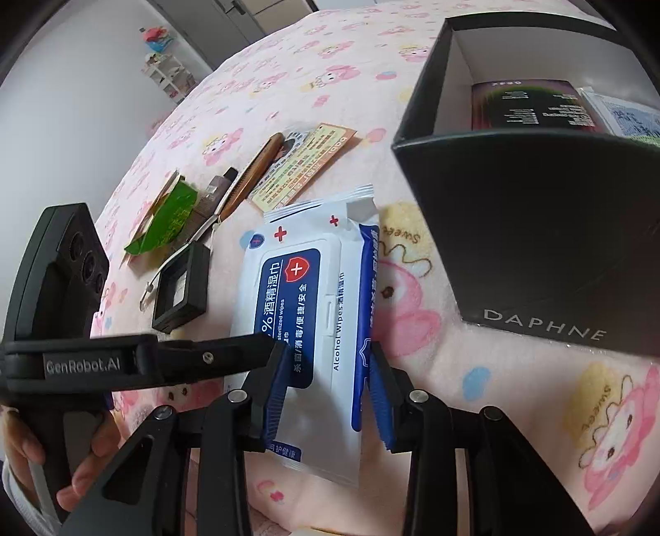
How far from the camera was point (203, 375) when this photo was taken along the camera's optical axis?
0.09m

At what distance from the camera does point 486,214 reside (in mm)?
57

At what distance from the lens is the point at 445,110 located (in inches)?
3.09

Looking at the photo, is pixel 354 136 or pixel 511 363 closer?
pixel 511 363

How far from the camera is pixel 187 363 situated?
3.42 inches

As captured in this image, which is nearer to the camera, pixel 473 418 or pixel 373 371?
pixel 473 418

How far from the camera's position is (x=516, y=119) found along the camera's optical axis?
115 millimetres

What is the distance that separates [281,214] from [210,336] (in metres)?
0.10

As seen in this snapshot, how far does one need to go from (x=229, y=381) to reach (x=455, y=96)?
21.4 cm

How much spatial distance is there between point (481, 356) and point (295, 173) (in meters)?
0.20

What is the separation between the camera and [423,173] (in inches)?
2.20

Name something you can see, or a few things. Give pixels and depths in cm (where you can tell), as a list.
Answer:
- black DAPHNE box (537, 230): 5.1 cm
- green packet (165, 218): 23.5 cm
- dark booklet (525, 106)

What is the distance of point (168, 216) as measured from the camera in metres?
0.24

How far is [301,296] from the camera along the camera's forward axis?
5.14 inches

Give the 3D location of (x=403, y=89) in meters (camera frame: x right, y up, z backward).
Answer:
(0.083, 0.202, -0.226)

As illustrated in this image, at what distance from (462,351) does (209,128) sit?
53.0 centimetres

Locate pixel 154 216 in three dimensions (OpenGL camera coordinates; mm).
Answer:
(-186, 57, -222)

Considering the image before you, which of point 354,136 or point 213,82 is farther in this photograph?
point 213,82
